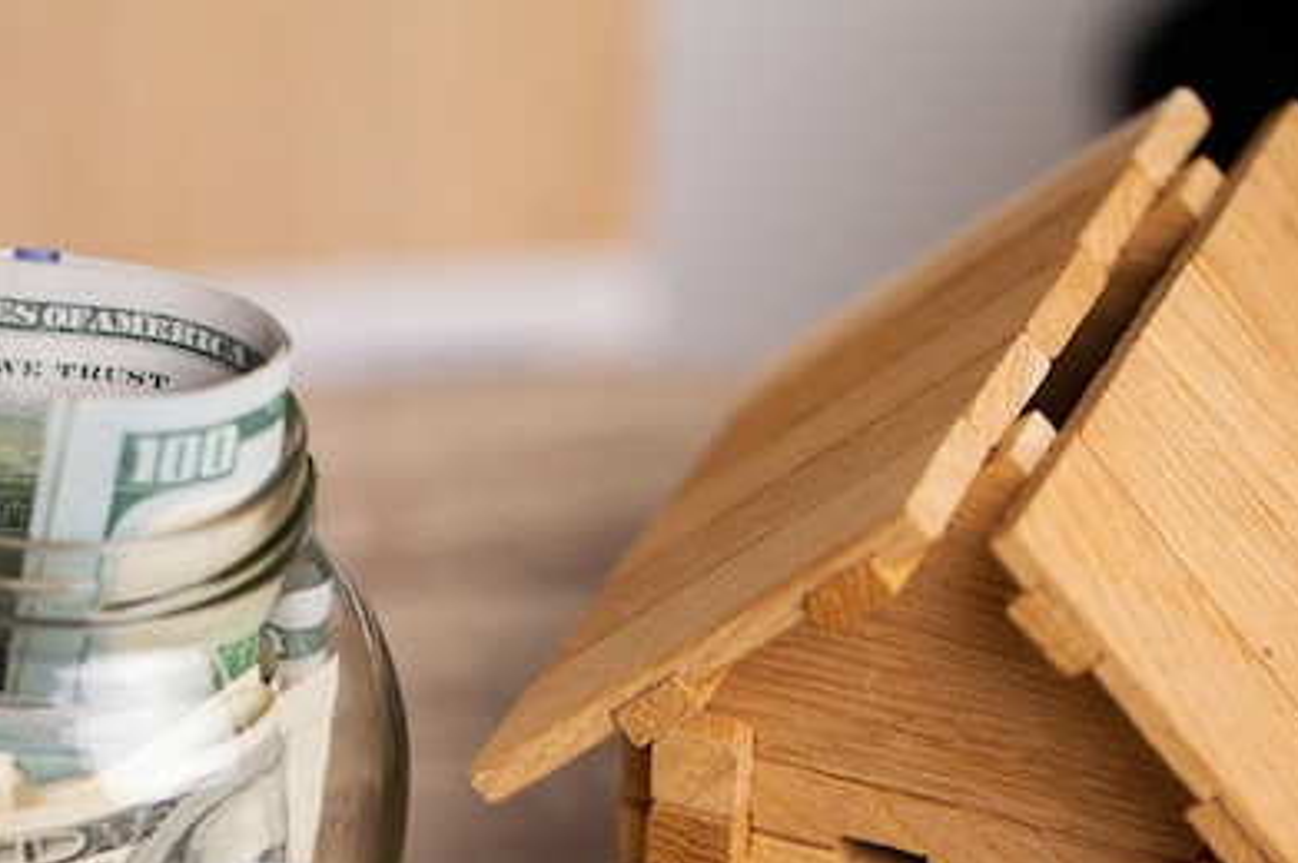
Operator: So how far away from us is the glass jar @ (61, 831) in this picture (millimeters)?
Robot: 615 millimeters
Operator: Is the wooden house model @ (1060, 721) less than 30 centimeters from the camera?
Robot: No
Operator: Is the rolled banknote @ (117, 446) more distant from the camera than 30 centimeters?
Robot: Yes
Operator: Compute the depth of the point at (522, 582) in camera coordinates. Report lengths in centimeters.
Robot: 84.3 centimeters
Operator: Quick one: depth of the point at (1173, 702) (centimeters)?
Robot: 60.5 centimeters
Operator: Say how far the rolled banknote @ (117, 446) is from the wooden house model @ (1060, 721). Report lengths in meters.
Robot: 0.149 meters
